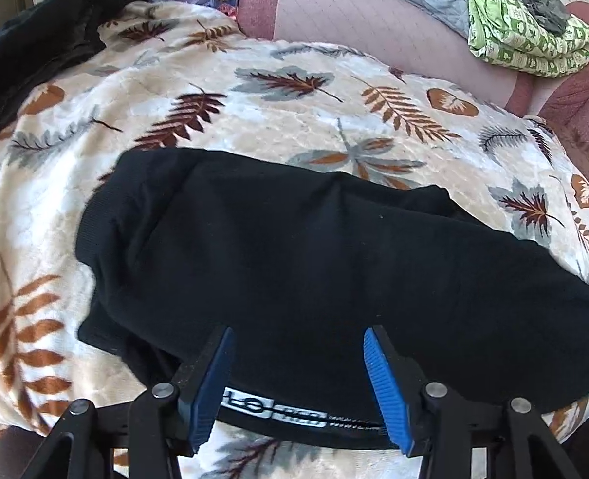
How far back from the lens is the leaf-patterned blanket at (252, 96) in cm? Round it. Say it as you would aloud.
thirty-four centimetres
